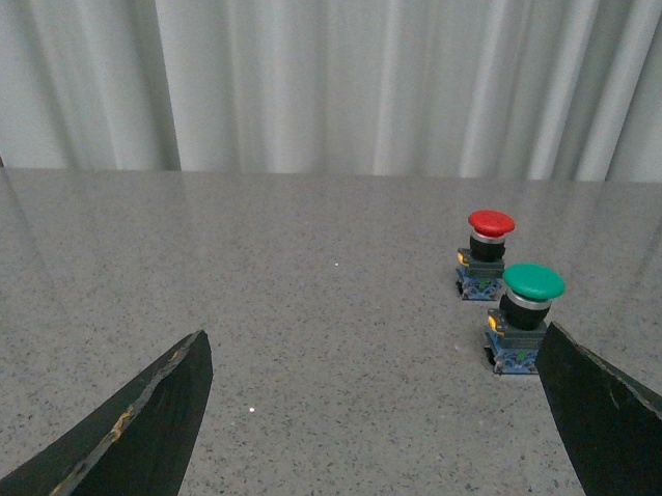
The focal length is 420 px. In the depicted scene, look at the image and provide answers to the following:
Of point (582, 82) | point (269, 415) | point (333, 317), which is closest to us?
point (269, 415)

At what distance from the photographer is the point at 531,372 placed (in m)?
0.293

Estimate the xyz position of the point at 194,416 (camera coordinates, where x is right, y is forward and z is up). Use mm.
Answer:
(-30, 89, -37)

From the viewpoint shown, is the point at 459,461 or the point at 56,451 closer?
the point at 56,451

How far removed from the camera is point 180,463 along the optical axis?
84mm

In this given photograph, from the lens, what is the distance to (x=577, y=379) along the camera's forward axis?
8.5 centimetres

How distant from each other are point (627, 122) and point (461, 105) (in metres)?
0.262

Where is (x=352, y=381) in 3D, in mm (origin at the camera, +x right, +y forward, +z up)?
(15, 287, -93)

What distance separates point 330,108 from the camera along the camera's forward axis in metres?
0.649

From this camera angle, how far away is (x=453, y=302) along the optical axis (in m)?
0.371

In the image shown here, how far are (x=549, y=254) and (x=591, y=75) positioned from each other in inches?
13.51

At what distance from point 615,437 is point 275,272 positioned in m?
0.356

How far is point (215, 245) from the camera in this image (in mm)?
466

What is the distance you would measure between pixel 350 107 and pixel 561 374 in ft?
1.981

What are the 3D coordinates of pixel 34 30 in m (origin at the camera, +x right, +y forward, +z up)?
(-0.435, 0.608, 0.319)

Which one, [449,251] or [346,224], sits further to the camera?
[346,224]

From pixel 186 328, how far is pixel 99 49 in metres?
0.484

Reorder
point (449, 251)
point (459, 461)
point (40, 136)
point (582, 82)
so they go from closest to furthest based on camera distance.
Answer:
point (459, 461) < point (449, 251) < point (582, 82) < point (40, 136)

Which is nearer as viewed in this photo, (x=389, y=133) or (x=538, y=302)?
(x=538, y=302)

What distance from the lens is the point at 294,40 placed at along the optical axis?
58.9 cm

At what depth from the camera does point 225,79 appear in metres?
0.633

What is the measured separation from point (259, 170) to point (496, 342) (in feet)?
1.671

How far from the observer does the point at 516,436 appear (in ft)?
0.817
